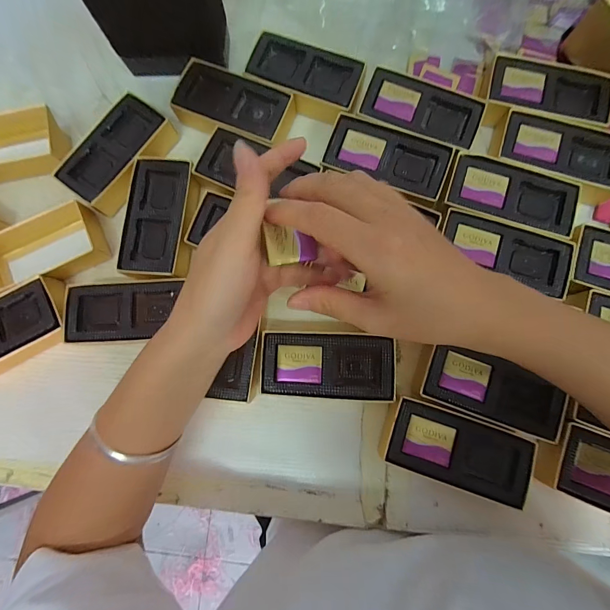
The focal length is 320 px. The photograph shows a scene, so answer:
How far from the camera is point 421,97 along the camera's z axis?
1.031 ft

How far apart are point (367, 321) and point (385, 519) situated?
0.212 meters

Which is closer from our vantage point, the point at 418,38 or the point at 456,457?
the point at 456,457

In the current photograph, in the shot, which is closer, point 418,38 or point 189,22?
point 189,22

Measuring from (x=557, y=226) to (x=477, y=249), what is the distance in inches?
2.97

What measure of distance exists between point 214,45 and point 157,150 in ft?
0.415

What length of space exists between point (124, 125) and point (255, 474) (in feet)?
1.191

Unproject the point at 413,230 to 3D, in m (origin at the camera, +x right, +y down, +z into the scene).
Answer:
(0.056, -0.038, 0.166)

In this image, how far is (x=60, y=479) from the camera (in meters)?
0.216

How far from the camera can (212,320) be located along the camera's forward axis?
17.0 centimetres

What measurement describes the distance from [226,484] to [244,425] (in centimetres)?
5.5

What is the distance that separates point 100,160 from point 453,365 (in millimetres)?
387

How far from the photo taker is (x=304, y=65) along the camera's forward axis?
32.6 cm

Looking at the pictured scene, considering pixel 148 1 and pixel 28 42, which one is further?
pixel 28 42

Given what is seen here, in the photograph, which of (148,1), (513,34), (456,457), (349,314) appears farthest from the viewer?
(513,34)

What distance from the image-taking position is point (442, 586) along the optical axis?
0.661 feet

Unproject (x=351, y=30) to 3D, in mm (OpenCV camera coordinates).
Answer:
(50, -297, 350)

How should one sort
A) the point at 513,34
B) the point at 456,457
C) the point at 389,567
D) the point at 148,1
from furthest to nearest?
1. the point at 513,34
2. the point at 148,1
3. the point at 456,457
4. the point at 389,567

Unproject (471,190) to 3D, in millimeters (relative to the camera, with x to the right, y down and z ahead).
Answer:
(155, -106, 301)

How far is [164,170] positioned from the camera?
1.043 ft

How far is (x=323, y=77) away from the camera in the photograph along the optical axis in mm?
324

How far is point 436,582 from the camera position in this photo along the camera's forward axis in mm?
204

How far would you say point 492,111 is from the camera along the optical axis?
309mm
